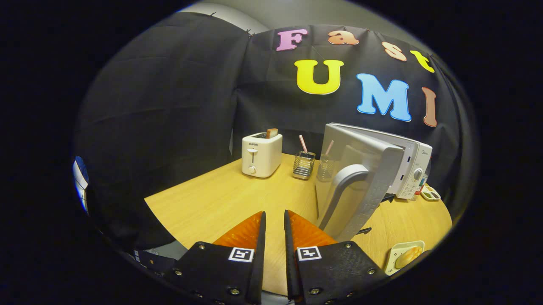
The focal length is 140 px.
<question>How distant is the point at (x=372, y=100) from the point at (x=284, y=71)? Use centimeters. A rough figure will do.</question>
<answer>60</answer>
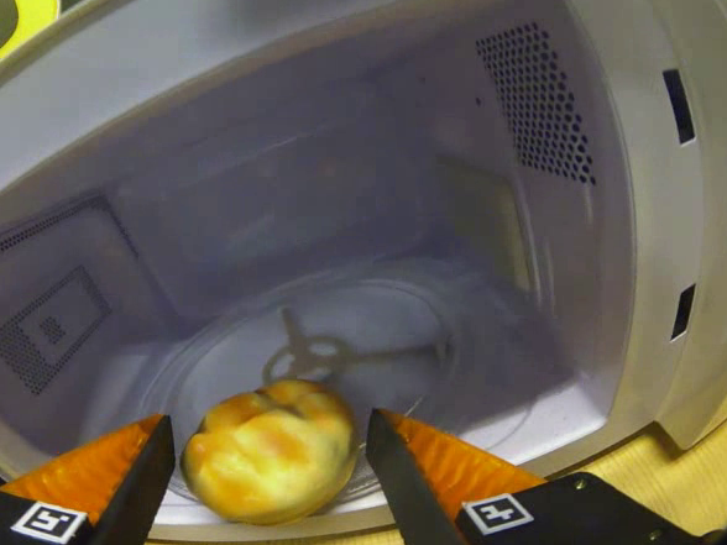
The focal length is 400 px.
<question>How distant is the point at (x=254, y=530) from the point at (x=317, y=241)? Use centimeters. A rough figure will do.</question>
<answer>24</answer>
